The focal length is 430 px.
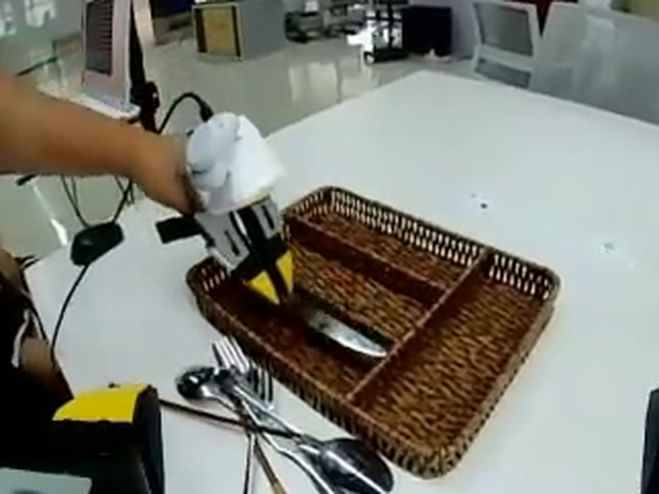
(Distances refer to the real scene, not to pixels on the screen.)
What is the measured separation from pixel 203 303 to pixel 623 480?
0.465 meters

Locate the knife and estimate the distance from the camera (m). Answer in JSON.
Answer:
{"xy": [333, 325], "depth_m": 0.436}

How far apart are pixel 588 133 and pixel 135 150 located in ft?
2.867

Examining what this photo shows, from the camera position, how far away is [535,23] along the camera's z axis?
168.3cm

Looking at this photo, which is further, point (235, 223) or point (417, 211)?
point (417, 211)

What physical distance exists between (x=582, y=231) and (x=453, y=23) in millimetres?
4256

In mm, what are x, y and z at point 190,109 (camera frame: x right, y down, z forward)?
(-1302, -1212, 3649)

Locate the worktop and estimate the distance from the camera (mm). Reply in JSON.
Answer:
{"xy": [619, 280], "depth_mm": 453}

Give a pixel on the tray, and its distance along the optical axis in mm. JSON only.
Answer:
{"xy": [394, 319], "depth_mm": 463}

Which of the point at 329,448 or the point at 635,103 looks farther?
the point at 635,103

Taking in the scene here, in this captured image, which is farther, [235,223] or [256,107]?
[256,107]

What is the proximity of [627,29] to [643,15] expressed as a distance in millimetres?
1096

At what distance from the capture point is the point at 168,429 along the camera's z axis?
0.383 m

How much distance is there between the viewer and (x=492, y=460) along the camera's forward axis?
12.64 inches

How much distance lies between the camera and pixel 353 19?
199.87 inches

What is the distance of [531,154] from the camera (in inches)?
28.92

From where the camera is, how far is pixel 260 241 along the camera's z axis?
0.427 meters

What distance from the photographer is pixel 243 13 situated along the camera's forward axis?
14.742ft

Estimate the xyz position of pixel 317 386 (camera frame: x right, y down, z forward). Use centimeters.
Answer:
(-1.3, 12.0, 35.5)

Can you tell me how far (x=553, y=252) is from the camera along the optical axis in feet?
1.691
